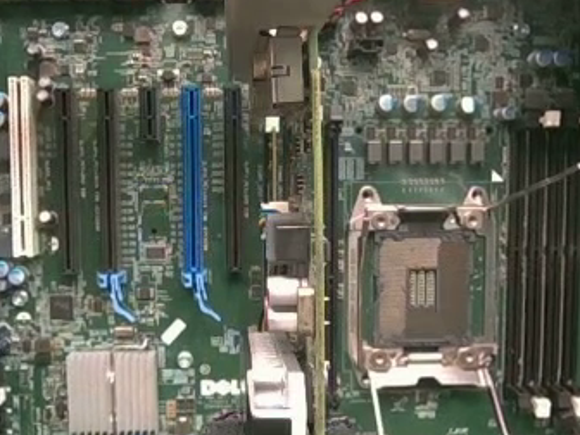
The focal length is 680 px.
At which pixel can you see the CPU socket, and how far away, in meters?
(423,280), 0.351 meters

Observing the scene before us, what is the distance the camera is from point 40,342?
331mm

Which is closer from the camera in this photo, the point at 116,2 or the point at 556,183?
the point at 116,2

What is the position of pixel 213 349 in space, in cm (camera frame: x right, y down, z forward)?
(-3.9, 6.7, 34.2)

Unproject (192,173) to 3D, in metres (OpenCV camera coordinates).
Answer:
(-0.048, -0.022, 0.333)

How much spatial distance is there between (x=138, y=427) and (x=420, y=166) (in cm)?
19.3

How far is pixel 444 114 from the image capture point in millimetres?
349

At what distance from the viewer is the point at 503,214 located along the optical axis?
0.36 metres

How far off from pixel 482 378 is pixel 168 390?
15.9cm

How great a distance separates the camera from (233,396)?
34.4 cm

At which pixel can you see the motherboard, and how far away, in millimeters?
[138,214], 335 millimeters

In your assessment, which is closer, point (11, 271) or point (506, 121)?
point (11, 271)

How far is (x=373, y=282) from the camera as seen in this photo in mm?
348

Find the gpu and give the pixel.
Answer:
(285,349)

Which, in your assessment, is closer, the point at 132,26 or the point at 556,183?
the point at 132,26

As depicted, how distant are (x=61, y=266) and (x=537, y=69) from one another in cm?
26.0

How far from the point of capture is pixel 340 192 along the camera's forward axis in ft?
1.14

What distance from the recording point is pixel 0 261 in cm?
32.6

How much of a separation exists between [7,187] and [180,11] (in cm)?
12.2

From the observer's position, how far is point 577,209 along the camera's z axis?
0.36 metres
